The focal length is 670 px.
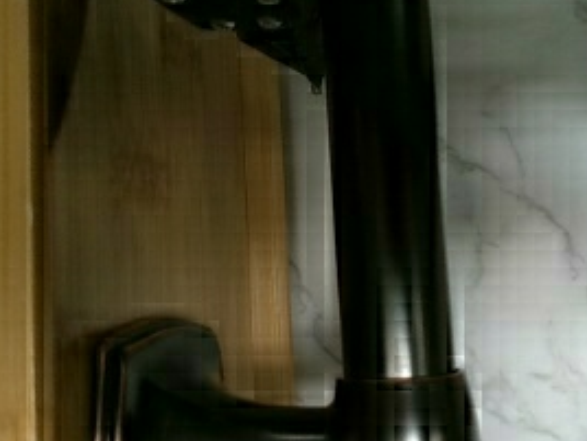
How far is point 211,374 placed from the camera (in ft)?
0.47

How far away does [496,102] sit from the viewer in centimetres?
20.6

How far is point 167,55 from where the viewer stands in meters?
0.15

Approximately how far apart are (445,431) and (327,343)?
0.10 m

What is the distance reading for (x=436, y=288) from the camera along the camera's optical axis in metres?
0.12

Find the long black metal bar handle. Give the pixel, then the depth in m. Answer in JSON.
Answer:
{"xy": [384, 189], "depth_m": 0.123}

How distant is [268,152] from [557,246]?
0.09 meters

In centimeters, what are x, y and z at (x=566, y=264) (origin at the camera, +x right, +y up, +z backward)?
(8.2, -1.3, -19.6)

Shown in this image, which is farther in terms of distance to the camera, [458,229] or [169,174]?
[458,229]

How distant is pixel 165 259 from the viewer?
0.14 metres

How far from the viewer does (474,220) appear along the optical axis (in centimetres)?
20.5

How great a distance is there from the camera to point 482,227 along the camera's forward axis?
0.669 ft

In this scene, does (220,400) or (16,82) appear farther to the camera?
(220,400)

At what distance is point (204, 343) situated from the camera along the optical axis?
145mm

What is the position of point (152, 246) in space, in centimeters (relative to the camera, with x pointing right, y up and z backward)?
(-2.8, -0.5, -13.8)

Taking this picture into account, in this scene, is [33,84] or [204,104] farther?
[204,104]

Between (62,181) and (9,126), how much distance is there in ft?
0.05

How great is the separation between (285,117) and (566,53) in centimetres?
9.0
